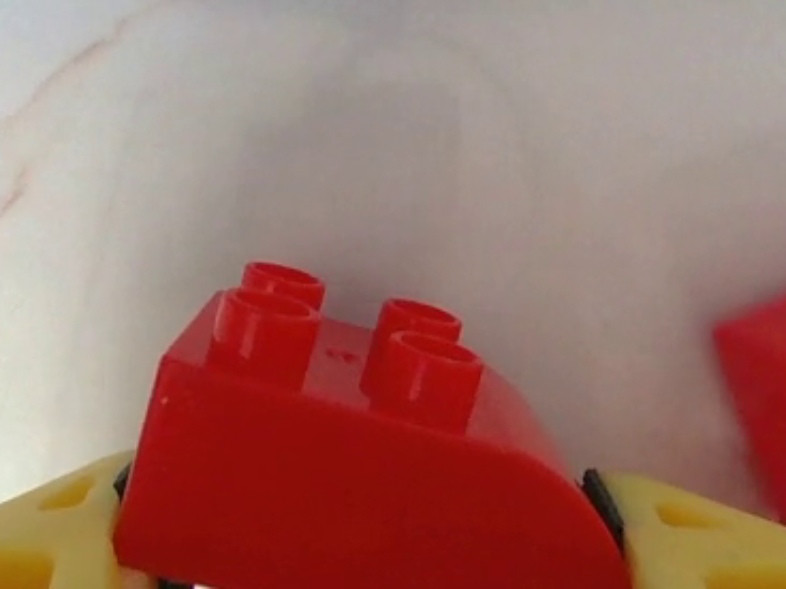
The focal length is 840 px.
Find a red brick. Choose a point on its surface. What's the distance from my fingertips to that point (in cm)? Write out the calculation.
Where the fingertips would meet: at (386, 517), depth ~ 9.4 cm
Red brick: at (379, 496), depth ~ 6.5 cm
Forward = object depth - fingertip depth = 6.5 - 9.4 = -2.9 cm
Right of the fingertips ~ -0.1 cm
Down from the fingertips ~ -1.2 cm
Straight-line distance = sqrt(forward**2 + right**2 + down**2) = sqrt((-2.9)**2 + (-0.1)**2 + (-1.2)**2) = 3.1 cm
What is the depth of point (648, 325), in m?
0.112
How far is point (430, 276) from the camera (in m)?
0.111
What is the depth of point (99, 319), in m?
0.110
